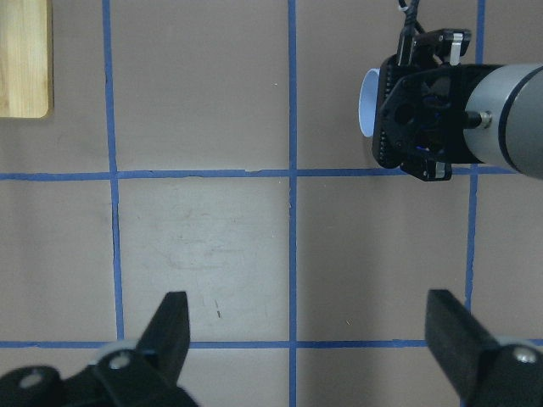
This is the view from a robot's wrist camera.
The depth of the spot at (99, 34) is 20 in.
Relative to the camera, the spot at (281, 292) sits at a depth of 21 in.
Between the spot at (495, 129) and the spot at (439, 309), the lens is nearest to the spot at (439, 309).
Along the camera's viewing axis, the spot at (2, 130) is 21 in out.
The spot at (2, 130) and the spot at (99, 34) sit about 7 in from each other.
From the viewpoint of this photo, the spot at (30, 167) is 21 in away.
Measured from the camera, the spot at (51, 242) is 21 in away.
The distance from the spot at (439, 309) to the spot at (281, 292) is 17 in.
